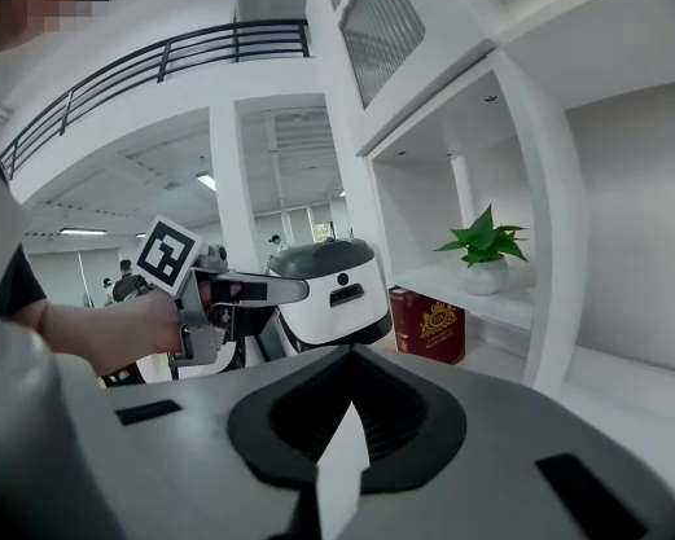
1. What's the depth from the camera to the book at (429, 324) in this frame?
It's about 36.0 cm away.
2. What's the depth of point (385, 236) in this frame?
It's about 36.0 cm away.
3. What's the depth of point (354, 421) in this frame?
It's about 35.5 cm away.
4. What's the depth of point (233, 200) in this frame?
It's about 131.0 cm away.
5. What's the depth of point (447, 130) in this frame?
It's about 22.0 cm away.
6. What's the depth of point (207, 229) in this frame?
It's about 446.1 cm away.
